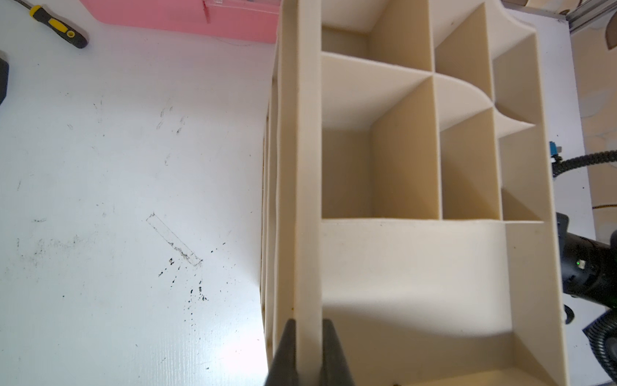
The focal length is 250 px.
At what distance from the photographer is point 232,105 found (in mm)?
357

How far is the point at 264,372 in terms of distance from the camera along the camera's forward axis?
1.095 feet

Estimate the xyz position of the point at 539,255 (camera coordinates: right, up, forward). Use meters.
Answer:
(0.142, -0.036, 0.150)

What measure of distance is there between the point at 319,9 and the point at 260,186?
0.283 m

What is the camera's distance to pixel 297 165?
81 millimetres

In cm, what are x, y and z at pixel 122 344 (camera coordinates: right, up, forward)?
(-22.7, -17.3, 30.0)

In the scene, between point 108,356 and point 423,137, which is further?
point 108,356

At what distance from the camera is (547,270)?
148 millimetres

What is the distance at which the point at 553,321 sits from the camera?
14.6 cm

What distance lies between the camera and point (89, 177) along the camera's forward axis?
0.308 m

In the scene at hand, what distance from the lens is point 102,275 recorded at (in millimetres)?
301

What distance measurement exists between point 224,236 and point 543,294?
32.1 cm

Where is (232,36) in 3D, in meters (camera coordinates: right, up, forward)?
(-0.111, 0.214, 0.357)

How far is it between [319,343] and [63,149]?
395 mm

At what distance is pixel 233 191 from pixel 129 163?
134mm

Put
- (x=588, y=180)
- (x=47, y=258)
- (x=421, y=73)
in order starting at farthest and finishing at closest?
(x=588, y=180)
(x=47, y=258)
(x=421, y=73)

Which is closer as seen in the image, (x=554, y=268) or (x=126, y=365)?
(x=554, y=268)

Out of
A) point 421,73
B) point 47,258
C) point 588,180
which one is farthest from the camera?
point 588,180

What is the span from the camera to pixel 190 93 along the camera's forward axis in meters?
0.345

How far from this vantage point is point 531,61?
0.522 feet

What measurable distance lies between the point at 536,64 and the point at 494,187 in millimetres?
84

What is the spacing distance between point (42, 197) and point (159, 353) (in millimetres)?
226
